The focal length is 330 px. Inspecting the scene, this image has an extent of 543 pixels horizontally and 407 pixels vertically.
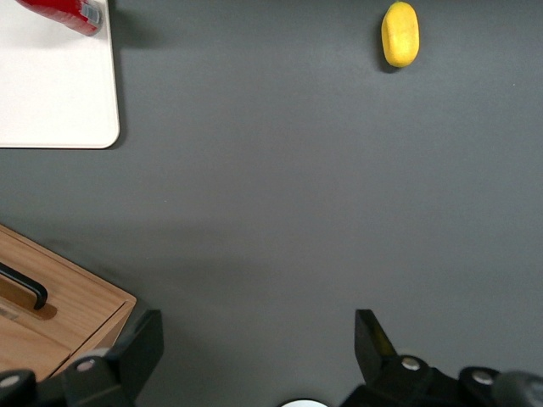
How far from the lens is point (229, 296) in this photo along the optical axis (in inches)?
23.39

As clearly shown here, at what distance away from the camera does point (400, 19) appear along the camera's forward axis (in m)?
0.44

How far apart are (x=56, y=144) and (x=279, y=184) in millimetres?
373

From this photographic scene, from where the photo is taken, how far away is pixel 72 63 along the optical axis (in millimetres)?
504

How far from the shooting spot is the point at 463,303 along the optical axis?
0.59 metres

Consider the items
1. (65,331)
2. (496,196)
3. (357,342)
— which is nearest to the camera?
(357,342)

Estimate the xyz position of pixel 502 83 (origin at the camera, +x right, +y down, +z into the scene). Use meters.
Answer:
(0.354, -0.188, 0.504)

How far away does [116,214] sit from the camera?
0.56 m

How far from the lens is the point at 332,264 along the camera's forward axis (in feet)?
1.89

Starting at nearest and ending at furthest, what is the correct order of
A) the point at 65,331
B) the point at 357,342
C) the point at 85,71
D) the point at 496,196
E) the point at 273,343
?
the point at 357,342 → the point at 65,331 → the point at 85,71 → the point at 496,196 → the point at 273,343

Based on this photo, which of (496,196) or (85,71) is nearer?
(85,71)

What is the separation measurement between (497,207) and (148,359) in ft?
1.98

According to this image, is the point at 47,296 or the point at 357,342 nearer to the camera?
the point at 357,342

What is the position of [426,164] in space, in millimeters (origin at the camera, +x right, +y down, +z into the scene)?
(248, -64, 535)

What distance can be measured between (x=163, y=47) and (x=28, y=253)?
1.348ft

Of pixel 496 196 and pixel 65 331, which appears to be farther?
pixel 496 196

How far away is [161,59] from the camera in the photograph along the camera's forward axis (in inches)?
19.84

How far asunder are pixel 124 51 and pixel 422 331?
0.70 meters

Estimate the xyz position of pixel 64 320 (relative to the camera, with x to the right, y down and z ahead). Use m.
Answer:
(-0.313, 0.174, 0.482)

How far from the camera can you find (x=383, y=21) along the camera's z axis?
463mm

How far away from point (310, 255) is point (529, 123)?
41.3 cm

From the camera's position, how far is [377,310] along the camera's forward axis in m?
0.60

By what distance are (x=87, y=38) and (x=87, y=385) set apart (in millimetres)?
563
